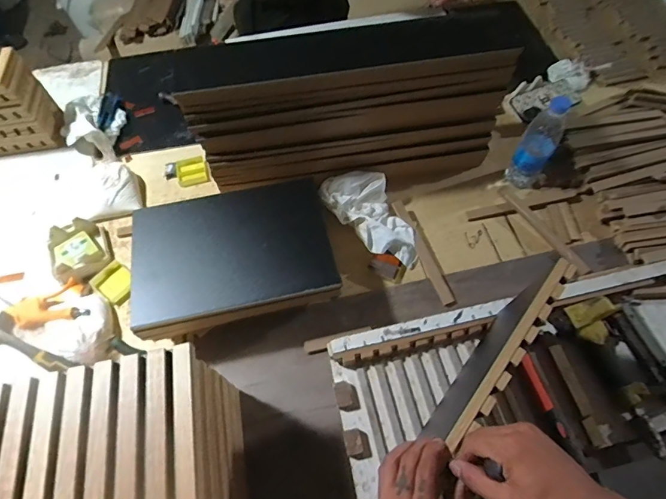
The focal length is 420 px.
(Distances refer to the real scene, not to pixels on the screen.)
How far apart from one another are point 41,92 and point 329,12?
31.80 inches

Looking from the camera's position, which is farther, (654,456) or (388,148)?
(388,148)

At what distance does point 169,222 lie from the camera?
2.433ft

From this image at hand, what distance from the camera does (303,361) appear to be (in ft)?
2.397

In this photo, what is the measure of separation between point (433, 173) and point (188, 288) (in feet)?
1.993

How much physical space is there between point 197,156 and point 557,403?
87.1 centimetres

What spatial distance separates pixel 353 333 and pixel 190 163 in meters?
0.557

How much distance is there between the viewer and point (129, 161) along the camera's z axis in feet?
3.194

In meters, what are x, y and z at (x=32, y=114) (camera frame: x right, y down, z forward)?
(-0.666, -0.299, 0.922)

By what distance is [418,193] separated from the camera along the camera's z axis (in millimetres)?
905

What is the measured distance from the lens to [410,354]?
71.1cm

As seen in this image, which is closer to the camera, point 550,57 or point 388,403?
point 388,403

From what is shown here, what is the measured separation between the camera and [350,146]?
867 millimetres

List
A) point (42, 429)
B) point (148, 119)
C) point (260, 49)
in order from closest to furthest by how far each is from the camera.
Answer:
point (42, 429), point (148, 119), point (260, 49)

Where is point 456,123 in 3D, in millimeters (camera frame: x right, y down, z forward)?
(255, -261, 863)

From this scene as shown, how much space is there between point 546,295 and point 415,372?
281mm

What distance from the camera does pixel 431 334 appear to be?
70.3 centimetres

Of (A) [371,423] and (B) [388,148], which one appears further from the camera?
(B) [388,148]

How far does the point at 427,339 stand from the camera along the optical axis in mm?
705

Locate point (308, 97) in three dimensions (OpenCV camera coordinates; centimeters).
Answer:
(-4.5, -27.3, 74.7)

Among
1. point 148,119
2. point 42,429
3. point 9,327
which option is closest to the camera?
point 42,429

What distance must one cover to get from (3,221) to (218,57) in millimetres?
653

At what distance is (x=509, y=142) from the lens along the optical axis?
3.225 feet
